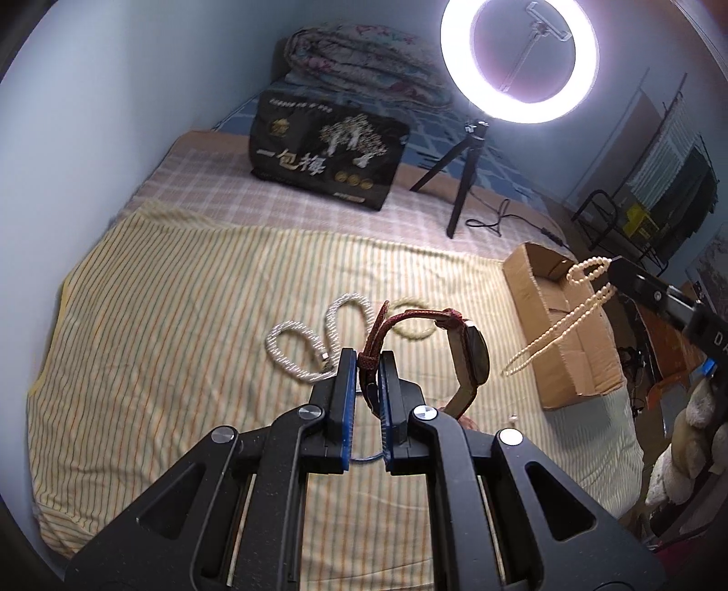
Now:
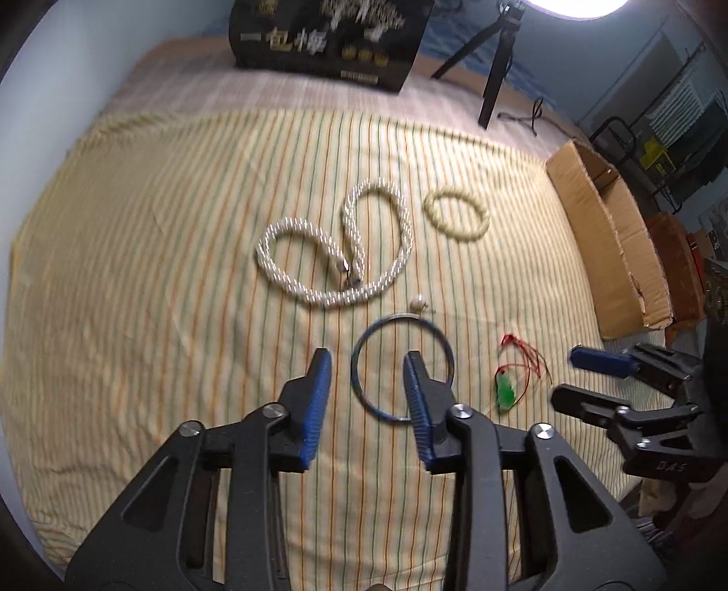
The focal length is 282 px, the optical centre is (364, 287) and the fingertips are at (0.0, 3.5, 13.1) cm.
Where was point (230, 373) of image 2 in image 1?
[244, 418]
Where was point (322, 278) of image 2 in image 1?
[309, 364]
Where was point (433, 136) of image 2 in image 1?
[402, 252]
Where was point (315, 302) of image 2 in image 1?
[303, 378]
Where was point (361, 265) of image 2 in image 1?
[336, 356]
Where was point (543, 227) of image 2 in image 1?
[489, 323]
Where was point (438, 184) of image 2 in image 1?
[400, 295]
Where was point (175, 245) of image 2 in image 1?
[209, 329]
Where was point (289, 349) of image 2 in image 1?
[284, 407]
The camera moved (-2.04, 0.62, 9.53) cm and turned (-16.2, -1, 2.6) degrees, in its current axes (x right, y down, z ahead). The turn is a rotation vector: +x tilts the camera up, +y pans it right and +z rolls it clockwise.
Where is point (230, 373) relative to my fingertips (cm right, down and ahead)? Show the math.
In image 1: (244, 418)
Lens distortion: too large to triangulate
Estimated depth ≈ 14.9 cm
Right of the camera ≈ -8.0 cm
Down from the camera ≈ 5.1 cm
Offset = (right, down, depth) − fingertips = (-8.0, 5.1, 14.9) − (0.0, 3.5, 13.1) = (-8.0, 1.6, 1.8) cm
Between the fingers? no
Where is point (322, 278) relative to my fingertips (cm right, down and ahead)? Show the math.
In image 1: (309, 364)
Lens distortion: small
Without the rotation = (309, 364) rotated by (16.2, 1, -2.6) degrees = (318, 285)
Disparity in y = 285 − 278 = 7 px, too small to triangulate
Estimated depth ≈ 18.5 cm
Right of the camera = (x − centre x) × depth / focal length = (322 − 364) × 18.5 / 282 = -2.8 cm
Down from the camera = (y − centre y) × depth / focal length = (278 − 287) × 18.5 / 282 = -0.6 cm
Offset = (right, down, depth) − fingertips = (-2.8, -0.6, 18.5) − (0.0, 3.5, 13.1) = (-2.8, -4.1, 5.4) cm
Between the fingers? no
